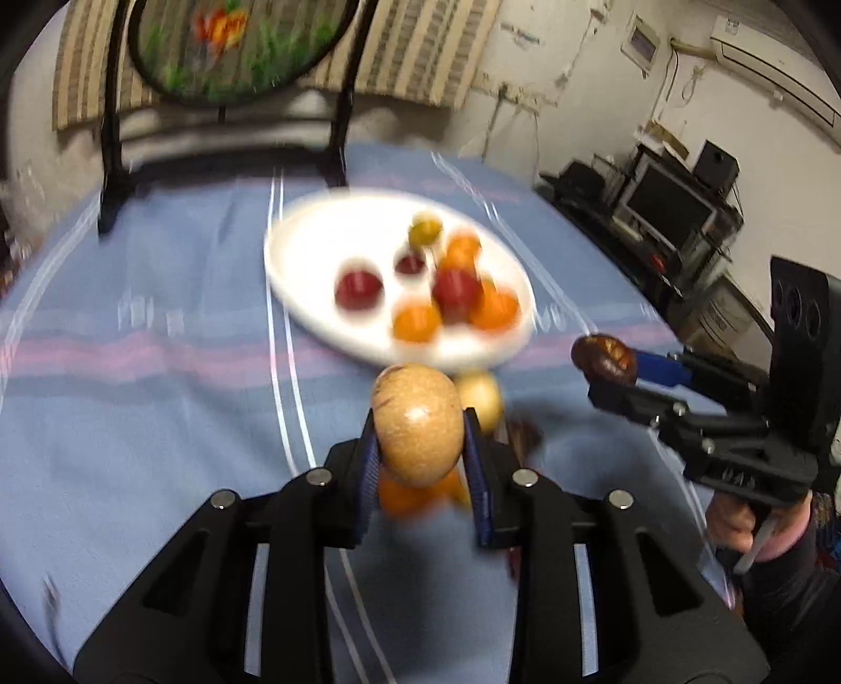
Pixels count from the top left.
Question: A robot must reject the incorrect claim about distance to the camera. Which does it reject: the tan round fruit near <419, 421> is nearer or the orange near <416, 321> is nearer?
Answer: the orange is nearer

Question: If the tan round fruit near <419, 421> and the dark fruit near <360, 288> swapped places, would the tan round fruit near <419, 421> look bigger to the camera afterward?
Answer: no

